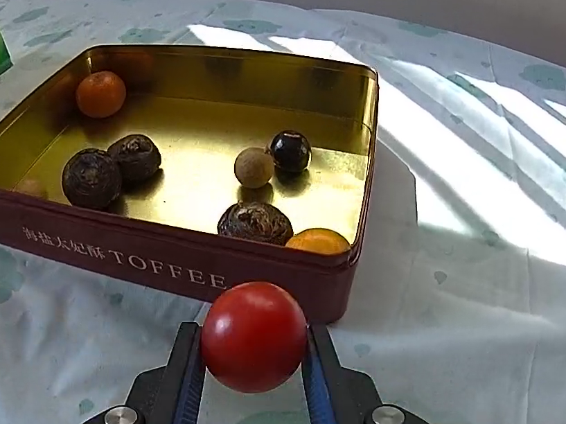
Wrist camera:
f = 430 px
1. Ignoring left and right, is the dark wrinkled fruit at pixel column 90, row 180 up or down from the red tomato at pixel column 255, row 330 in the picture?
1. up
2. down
1.
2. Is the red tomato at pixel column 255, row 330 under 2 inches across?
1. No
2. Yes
2.
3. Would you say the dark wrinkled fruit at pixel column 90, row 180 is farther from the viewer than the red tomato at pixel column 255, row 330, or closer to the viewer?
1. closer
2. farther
2.
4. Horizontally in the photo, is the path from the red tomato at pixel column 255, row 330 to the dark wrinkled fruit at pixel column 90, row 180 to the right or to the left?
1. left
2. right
1.
